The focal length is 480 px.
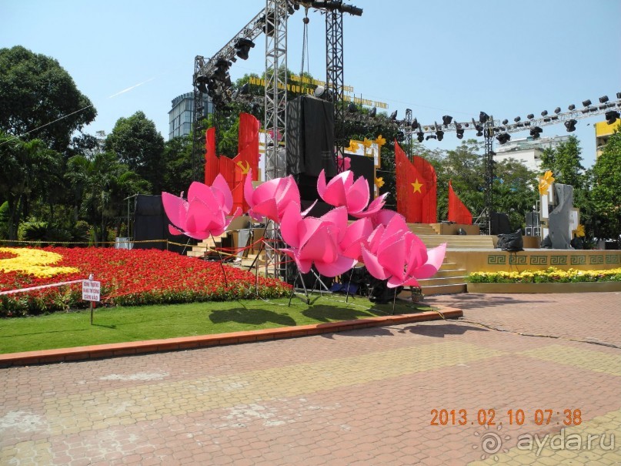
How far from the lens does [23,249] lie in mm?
13602

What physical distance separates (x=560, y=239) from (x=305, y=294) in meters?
16.0

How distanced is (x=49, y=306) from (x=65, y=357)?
2679 millimetres

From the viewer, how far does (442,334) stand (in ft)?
26.2

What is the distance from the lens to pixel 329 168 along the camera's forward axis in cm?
1405

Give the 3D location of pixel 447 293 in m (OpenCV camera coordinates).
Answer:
(4.03, 1.77, 14.02)

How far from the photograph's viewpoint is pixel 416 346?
7.01 meters

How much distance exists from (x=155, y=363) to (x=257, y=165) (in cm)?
1821

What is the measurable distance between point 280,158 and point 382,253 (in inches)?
277

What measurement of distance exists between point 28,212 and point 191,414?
2993cm

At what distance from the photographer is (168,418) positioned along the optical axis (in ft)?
13.2

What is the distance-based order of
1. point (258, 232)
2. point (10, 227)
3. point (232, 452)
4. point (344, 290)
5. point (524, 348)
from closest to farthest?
point (232, 452)
point (524, 348)
point (344, 290)
point (258, 232)
point (10, 227)

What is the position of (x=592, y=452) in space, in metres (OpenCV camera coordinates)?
(2.08, 1.61, 3.51)

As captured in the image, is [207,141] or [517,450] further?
[207,141]

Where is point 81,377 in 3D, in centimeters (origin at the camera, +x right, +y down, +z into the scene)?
(-247, 155, 513)

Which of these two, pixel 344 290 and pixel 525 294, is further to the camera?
pixel 525 294

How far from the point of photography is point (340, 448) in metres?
3.53

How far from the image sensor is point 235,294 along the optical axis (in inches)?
386

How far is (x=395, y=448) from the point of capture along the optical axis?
355cm

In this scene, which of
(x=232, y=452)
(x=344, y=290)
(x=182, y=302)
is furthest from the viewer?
(x=344, y=290)

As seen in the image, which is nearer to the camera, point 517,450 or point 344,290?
point 517,450

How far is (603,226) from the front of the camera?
35.2m

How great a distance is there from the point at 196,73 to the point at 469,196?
2688 centimetres
